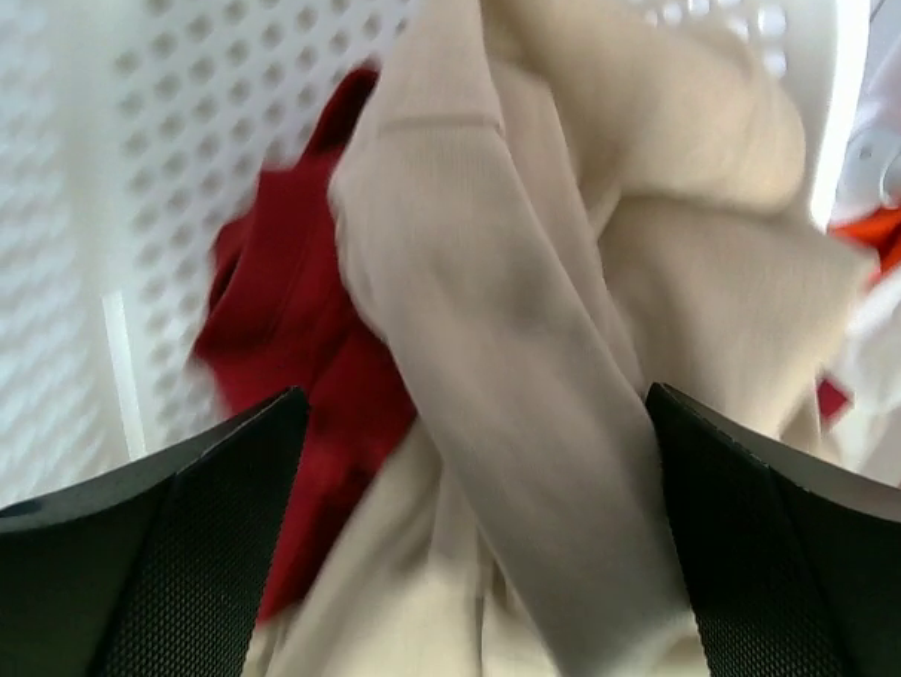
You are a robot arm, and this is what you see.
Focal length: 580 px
<question>The red garment located at (283, 305) sideways from the fingers: how far?</question>
<answer>0.050 m left, approximately.</answer>
<question>How big is the sideways gap from the hand to the beige t-shirt located at (565, 261), and which way?</question>
<answer>About 0.020 m right.</answer>
<question>Sideways move to line up with the white basket located at (149, 112), please.</question>
<answer>I'd say 0.102 m left.</answer>
<question>How far does the hand need to go straight ahead to be even with the white basket located at (149, 112)?</question>
<answer>It's 0.085 m.</answer>
